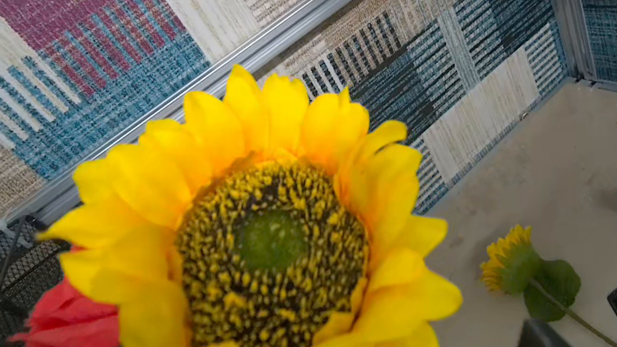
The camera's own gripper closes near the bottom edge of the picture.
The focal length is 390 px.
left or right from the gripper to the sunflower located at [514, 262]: right
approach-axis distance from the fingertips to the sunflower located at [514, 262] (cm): 29
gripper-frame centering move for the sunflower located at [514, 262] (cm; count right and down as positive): 20, 28
